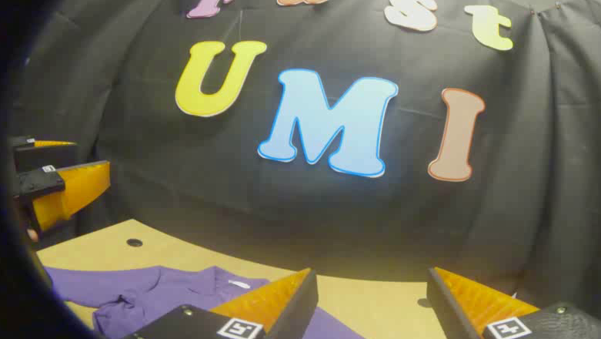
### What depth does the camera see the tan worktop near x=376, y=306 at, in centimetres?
Approx. 51.0 centimetres

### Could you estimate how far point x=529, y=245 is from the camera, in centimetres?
Approx. 49.6 centimetres

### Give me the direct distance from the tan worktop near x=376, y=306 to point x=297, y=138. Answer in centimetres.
Approx. 54.0 centimetres

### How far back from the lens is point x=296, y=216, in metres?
Approx. 0.677 metres

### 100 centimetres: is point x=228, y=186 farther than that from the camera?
No

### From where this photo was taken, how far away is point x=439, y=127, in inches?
Approx. 23.8 inches

